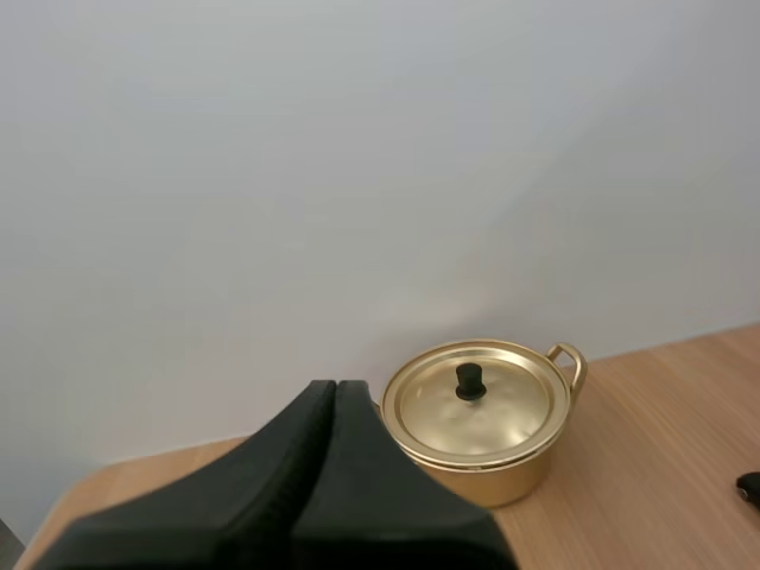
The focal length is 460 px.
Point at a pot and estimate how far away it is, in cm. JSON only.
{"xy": [479, 410], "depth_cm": 40.1}
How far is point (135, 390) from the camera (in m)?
0.498
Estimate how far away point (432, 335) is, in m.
0.510
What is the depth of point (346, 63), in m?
0.382
